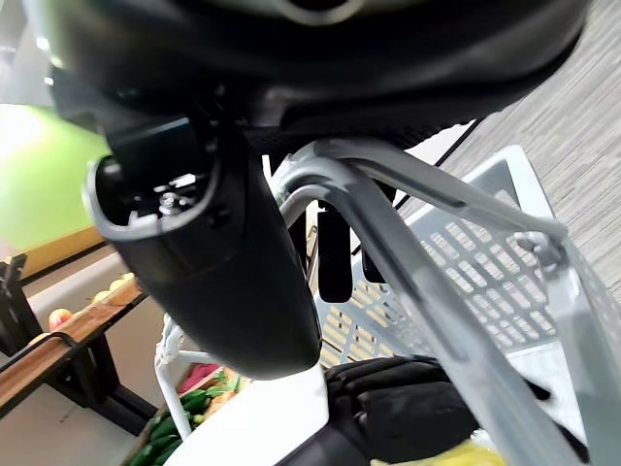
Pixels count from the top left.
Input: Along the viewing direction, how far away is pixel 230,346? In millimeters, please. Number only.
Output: 77
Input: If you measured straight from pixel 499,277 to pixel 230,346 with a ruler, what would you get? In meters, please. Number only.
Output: 0.305
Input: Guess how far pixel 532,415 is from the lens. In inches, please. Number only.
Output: 2.9
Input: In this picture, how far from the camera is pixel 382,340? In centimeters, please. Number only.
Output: 40.5
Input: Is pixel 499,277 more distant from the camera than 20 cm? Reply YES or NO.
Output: YES
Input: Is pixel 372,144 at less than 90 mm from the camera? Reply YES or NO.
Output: YES
